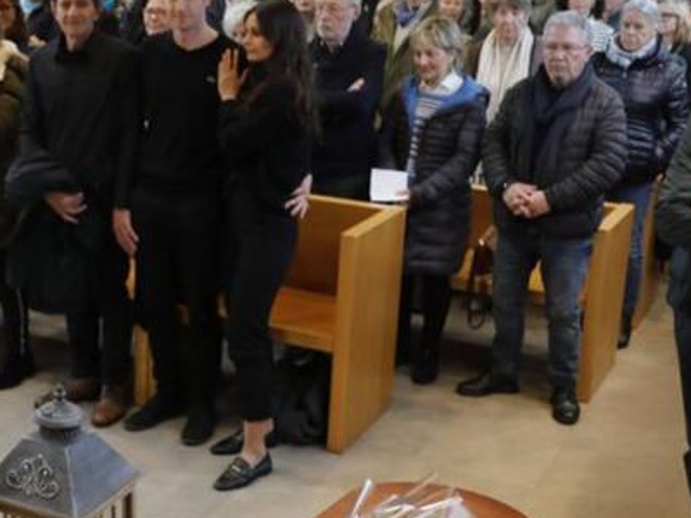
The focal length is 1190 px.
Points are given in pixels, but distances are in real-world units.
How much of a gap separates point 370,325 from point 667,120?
1837mm

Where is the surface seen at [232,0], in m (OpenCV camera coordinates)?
(-0.66, -1.50, 6.94)

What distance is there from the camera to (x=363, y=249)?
4147 millimetres

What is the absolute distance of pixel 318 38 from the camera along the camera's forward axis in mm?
4870

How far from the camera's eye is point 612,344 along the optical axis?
16.8 ft

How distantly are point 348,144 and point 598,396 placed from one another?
1459 millimetres

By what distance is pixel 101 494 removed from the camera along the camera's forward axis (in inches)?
86.3

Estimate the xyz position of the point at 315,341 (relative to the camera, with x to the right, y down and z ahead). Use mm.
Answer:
(-109, 293, 4222)

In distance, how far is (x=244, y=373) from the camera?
3.95 m

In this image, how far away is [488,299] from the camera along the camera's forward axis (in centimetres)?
549

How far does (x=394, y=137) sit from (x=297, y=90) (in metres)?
1.32

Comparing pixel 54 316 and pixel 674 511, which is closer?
pixel 674 511

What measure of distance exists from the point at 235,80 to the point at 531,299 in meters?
2.21

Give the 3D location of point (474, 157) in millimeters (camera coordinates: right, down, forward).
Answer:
(501, -394, 4658)

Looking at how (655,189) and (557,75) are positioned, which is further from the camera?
(655,189)

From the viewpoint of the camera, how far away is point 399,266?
4.61m

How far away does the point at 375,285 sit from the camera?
171 inches

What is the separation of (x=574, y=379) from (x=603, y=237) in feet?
1.87

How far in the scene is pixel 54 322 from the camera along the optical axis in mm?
5423

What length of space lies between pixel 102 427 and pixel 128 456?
12.4 inches

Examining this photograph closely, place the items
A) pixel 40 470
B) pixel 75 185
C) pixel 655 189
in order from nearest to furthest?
pixel 40 470 < pixel 75 185 < pixel 655 189

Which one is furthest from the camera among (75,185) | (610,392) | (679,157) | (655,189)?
(655,189)

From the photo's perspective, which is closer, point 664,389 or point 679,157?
point 679,157
